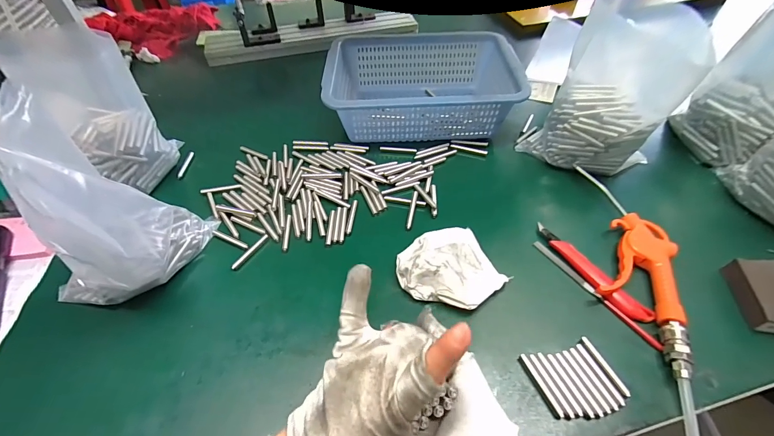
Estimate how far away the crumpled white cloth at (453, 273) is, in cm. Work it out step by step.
Edges: (419, 236), (477, 307)
Physical size across the view ≈ 10.4 cm
Size in pixels = √((477 - 419)² + (307 - 236)²) = 92 px
Focal length ≈ 350 px
Distance from the camera = focal length × physical size / size in pixels = 350 × 10.4 / 92 = 39.6 cm
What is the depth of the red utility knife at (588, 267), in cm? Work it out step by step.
Edges: (538, 229), (651, 322)
Physical size across the view ≈ 16.6 cm
Size in pixels = √((651 - 538)² + (322 - 229)²) = 146 px
Distance from the camera = focal length × physical size / size in pixels = 350 × 16.6 / 146 = 39.8 cm
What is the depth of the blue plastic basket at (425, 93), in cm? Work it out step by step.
Edges: (320, 95), (529, 85)
Physical size across the view ≈ 36.7 cm
Size in pixels = √((529 - 320)² + (95 - 85)²) = 209 px
Distance from the camera = focal length × physical size / size in pixels = 350 × 36.7 / 209 = 61.5 cm
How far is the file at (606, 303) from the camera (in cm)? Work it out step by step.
Edges: (534, 242), (662, 350)
Physical size across the view ≈ 18.4 cm
Size in pixels = √((662 - 534)² + (350 - 242)²) = 167 px
Distance from the camera = focal length × physical size / size in pixels = 350 × 18.4 / 167 = 38.6 cm
